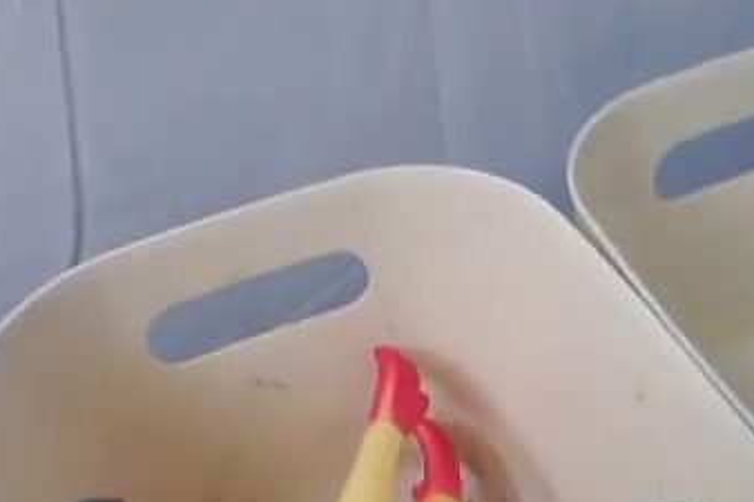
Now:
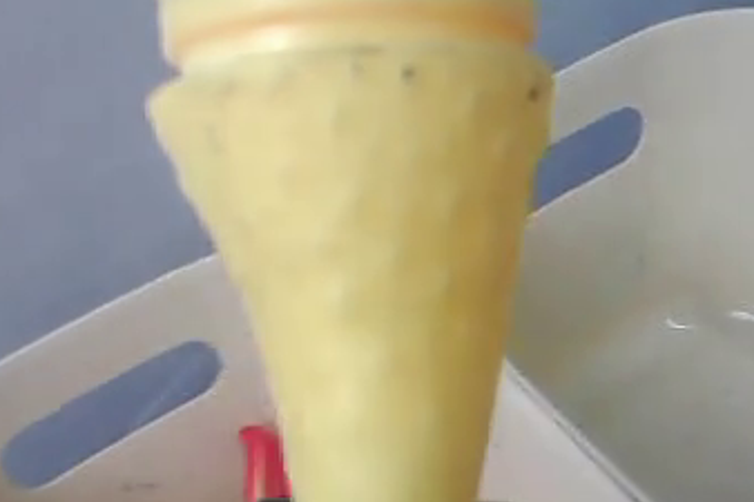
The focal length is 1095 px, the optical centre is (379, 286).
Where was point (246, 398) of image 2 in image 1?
[389, 318]
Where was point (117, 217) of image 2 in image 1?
[287, 128]
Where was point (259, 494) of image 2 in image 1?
[385, 414]
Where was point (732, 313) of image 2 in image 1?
out of view
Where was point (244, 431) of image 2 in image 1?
[379, 350]
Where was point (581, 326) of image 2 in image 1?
[736, 315]
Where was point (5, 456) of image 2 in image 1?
[149, 331]
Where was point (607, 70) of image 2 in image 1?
out of view
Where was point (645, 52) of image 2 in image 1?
out of view
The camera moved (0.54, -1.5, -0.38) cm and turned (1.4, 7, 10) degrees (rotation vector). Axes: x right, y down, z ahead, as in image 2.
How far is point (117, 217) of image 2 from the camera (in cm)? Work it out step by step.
Same point in image 1: (287, 128)
Lens distortion: small
With the camera's turn undone = (287, 128) rotated by (-1.4, -7, -10) degrees = (127, 183)
Disparity in y = 183 - 217 = -34 px
Pixels from centre = 183 - 286 = -103 px
Depth = (focal length × move down - pixels from centre × move ahead) / disparity = (1095 × (-1.5) - (-103) × (-0.38)) / (-34) = (-1642.5 - 39.14) / (-34) = -1681.64 / (-34) = 49.5 cm
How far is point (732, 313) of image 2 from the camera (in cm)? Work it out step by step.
Same point in image 1: out of view, so can't triangulate
Estimated depth ≈ 48.0 cm
